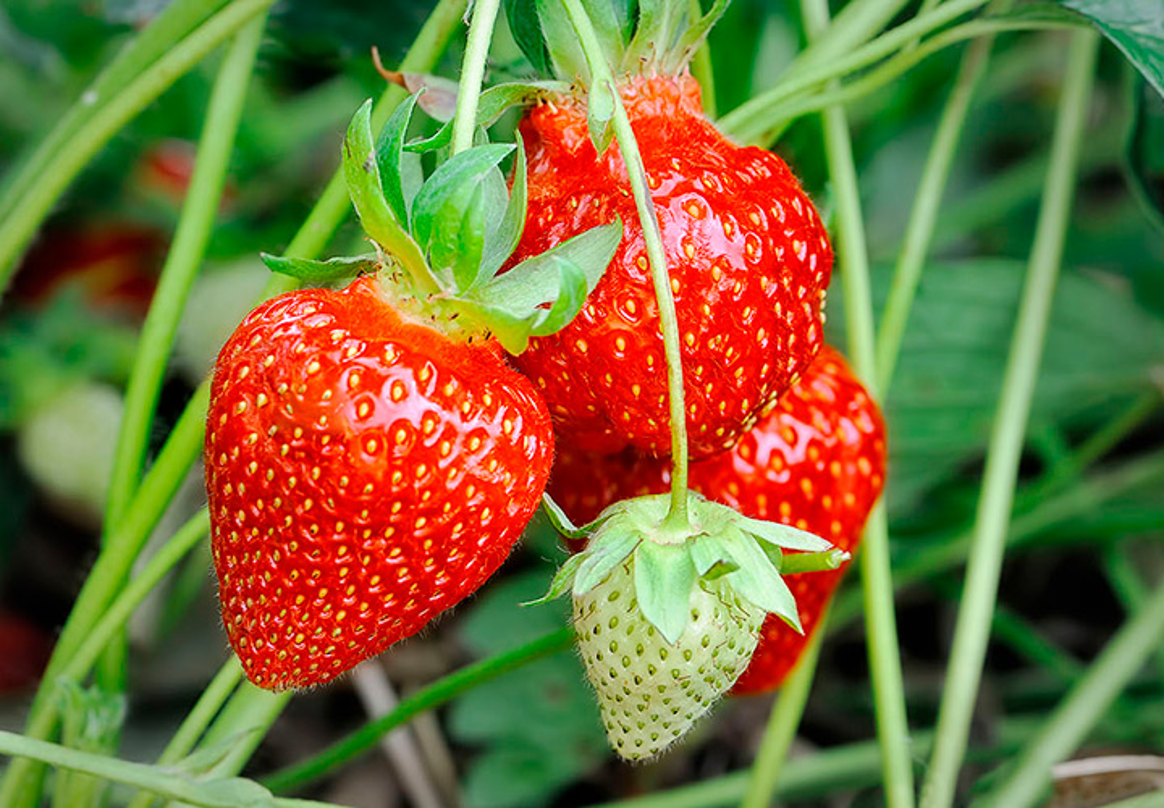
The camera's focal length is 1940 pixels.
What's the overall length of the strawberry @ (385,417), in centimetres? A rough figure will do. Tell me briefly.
Around 5 cm, longest side.
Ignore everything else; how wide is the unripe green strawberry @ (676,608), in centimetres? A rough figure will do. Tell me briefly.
2 cm wide.
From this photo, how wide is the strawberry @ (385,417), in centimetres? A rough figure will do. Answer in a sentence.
I'd estimate 3 cm.
